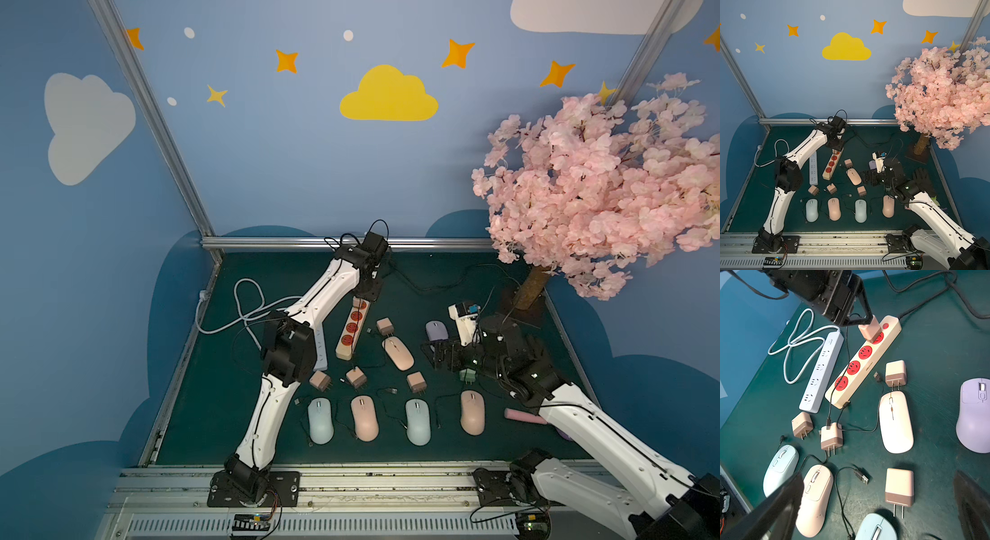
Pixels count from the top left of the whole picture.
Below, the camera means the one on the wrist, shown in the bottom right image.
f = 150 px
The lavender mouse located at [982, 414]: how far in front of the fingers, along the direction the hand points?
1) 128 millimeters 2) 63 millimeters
1
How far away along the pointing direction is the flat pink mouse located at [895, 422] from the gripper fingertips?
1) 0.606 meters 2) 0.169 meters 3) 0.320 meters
2
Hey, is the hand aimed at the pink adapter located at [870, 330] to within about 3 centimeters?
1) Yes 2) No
2
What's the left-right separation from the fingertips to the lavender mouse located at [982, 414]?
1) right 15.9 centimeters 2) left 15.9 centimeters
1
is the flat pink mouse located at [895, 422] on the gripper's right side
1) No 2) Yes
2
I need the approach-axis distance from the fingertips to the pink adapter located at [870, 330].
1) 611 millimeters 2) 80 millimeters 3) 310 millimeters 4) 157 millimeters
3
